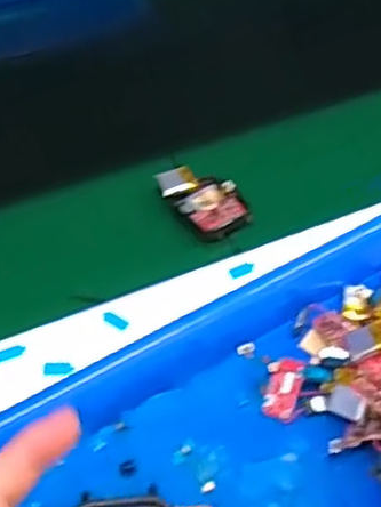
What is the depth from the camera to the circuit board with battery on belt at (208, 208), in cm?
45.9
